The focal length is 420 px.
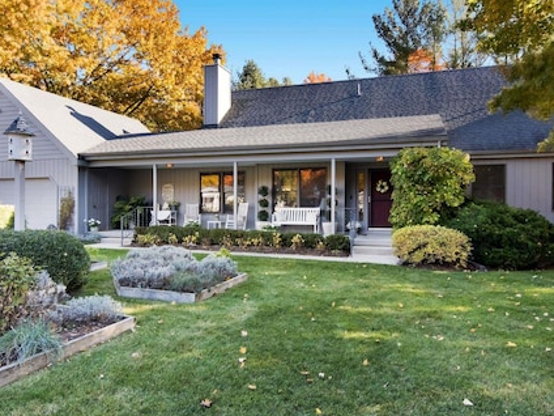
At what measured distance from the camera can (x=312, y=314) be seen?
509 centimetres

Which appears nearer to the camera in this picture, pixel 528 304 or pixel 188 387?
pixel 188 387

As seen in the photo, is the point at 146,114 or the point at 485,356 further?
the point at 146,114

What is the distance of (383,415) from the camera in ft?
9.06

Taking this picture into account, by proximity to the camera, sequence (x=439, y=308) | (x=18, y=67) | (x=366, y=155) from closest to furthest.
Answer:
(x=439, y=308) → (x=366, y=155) → (x=18, y=67)

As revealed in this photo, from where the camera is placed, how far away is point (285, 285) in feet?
22.0

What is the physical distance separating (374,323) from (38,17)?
2196cm

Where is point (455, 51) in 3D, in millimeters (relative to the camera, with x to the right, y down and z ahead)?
(10758, -9417, 25424)

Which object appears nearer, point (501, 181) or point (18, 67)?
point (501, 181)

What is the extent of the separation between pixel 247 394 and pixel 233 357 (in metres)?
0.68

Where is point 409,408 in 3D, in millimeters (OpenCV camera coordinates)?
(901, 1364, 2844)

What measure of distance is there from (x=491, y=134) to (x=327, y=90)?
7.17 meters

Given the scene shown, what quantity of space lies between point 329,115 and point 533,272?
990cm

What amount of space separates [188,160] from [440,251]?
7980mm

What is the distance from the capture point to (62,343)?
378 cm

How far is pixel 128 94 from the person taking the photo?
2365 cm

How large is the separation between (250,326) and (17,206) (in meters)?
5.22

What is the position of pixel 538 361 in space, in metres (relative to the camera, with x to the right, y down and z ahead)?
(2.30, 1.35, 3.68)

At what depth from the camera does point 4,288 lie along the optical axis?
155 inches

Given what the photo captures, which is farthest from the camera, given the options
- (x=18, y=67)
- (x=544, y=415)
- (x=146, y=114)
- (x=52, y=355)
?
(x=146, y=114)

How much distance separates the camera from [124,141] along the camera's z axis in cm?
1488

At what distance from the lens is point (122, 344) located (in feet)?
13.2

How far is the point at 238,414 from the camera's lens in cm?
276
